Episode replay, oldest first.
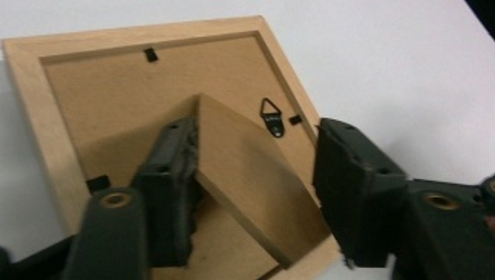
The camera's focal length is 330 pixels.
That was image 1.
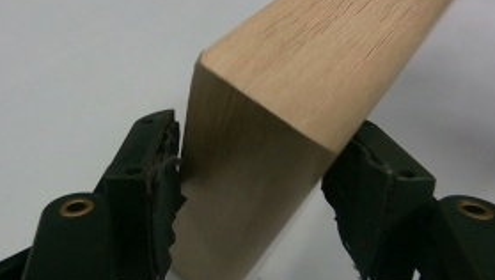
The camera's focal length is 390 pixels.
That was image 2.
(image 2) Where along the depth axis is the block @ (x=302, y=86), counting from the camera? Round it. 8cm
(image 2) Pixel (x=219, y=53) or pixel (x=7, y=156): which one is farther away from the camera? Pixel (x=7, y=156)
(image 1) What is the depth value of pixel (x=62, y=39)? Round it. 11cm
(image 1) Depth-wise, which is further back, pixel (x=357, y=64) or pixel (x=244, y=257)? Pixel (x=357, y=64)
